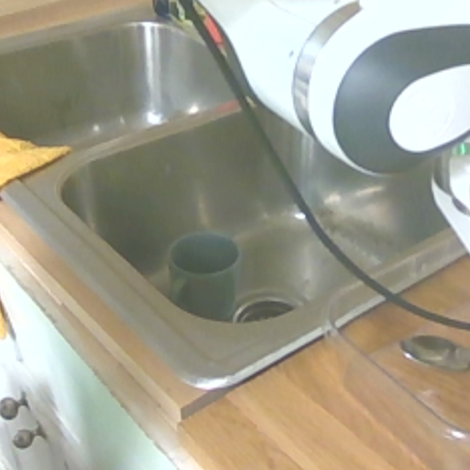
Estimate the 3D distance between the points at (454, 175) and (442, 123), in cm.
7.9
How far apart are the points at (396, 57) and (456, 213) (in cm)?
21.9
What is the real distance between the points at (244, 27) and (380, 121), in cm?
13.1
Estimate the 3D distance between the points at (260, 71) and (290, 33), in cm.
3.7
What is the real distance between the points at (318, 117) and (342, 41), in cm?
4.3
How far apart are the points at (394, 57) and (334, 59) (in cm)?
3.3
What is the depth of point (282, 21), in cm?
48.3
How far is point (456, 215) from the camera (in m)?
0.613
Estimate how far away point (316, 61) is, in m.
0.441
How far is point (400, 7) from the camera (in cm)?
43.1
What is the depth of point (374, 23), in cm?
42.8
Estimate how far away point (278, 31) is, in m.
0.482
